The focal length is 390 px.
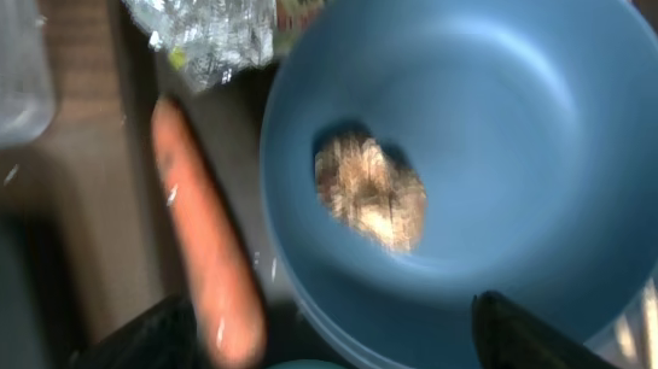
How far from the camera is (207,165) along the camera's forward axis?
0.200 m

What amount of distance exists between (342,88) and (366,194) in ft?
0.180

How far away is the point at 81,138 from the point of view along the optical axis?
0.200 metres

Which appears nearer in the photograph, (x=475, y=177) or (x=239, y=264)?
(x=239, y=264)

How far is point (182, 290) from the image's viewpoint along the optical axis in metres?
0.207

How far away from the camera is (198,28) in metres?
0.187

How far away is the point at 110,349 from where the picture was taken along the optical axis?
66 mm

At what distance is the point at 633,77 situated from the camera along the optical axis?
0.616 ft

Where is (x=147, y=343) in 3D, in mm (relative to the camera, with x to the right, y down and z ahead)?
(-34, 30, 75)

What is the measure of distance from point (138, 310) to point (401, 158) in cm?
16.1

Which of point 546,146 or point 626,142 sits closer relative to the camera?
point 626,142

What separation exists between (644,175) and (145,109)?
25.5 cm

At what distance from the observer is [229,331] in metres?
0.186

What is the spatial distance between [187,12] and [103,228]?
11.7cm

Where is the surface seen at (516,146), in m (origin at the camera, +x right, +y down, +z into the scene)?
(0.108, -0.022, 0.223)

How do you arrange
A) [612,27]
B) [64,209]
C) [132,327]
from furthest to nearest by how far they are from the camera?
[64,209] > [612,27] > [132,327]

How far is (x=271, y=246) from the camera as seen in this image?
211 millimetres

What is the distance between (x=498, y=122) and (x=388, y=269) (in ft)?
0.342

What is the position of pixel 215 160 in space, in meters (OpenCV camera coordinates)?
(-0.059, -0.012, 0.206)

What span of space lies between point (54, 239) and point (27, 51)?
9.1 centimetres

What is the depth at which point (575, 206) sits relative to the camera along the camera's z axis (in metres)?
0.219

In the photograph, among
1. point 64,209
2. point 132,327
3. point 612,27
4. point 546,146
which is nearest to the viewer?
point 132,327

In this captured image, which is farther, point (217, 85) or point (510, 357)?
point (217, 85)
